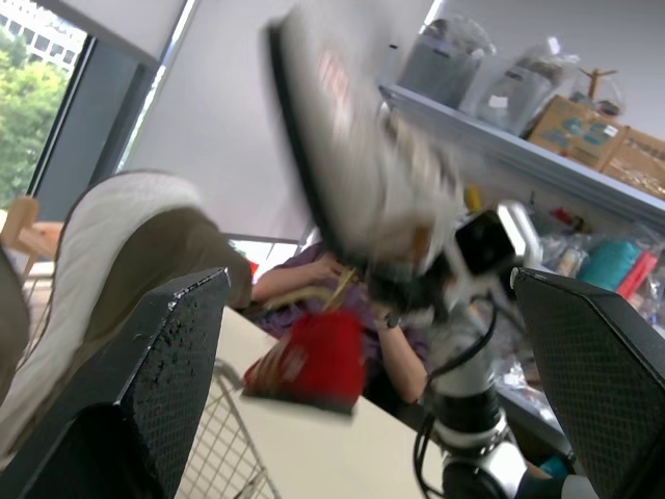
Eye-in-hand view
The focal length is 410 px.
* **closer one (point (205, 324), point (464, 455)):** point (205, 324)
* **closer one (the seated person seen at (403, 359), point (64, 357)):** point (64, 357)
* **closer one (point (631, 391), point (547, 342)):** point (631, 391)
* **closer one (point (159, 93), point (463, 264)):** point (463, 264)
